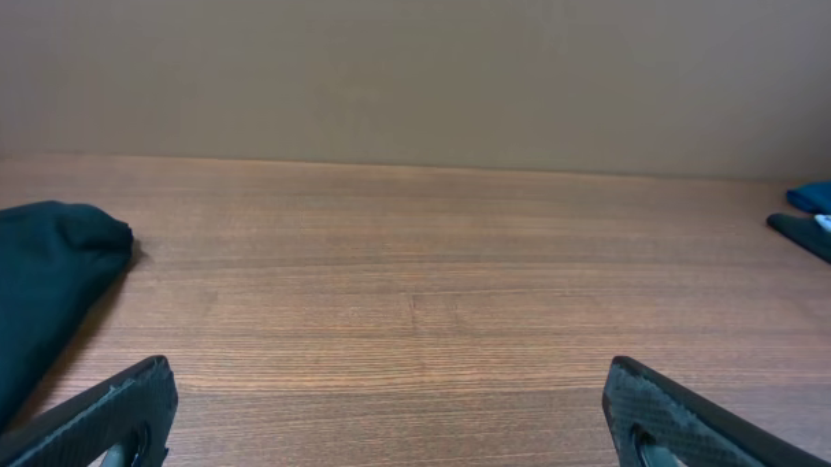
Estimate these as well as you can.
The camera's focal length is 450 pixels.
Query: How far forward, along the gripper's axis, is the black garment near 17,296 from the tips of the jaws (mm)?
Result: approx. 169 mm
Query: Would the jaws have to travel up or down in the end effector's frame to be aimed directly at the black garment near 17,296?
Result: down
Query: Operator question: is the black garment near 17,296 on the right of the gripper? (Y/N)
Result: N
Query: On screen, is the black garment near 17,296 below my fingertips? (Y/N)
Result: N
